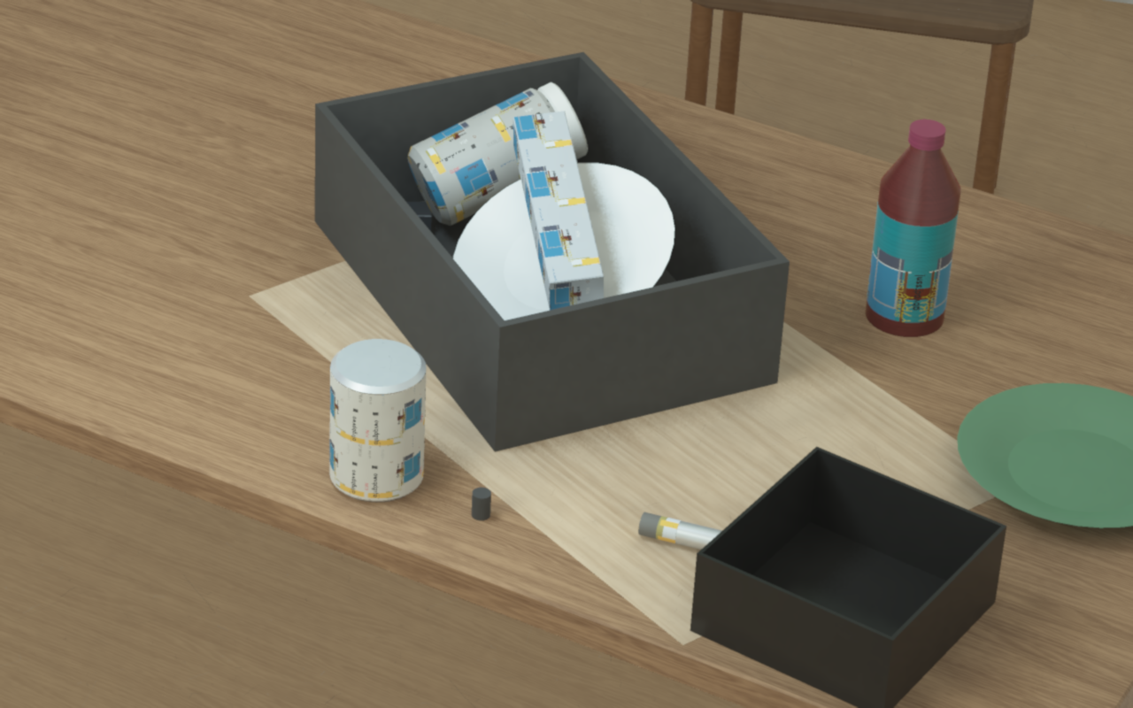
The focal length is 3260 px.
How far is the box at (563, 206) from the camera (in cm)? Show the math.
Real size ≈ 4.9 cm
Opposite edges: (528, 214), (585, 201)
Apparent size = √((585 − 528)² + (214 − 201)²) = 58 px
Depth = focal length × real size ÷ apparent size = 3260 × 4.9 ÷ 58 = 275.4 cm
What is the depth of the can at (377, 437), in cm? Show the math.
Real size ≈ 12.7 cm
Opposite edges: (377, 502), (378, 339)
Apparent size = √((378 − 377)² + (502 − 339)²) = 163 px
Depth = focal length × real size ÷ apparent size = 3260 × 12.7 ÷ 163 = 254.0 cm
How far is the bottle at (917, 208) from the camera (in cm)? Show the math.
Real size ≈ 19.4 cm
Opposite edges: (902, 336), (928, 119)
Apparent size = √((928 − 902)² + (336 − 119)²) = 219 px
Depth = focal length × real size ÷ apparent size = 3260 × 19.4 ÷ 219 = 288.8 cm
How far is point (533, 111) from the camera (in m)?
2.826
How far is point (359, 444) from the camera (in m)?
2.521
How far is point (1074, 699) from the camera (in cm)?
239.3
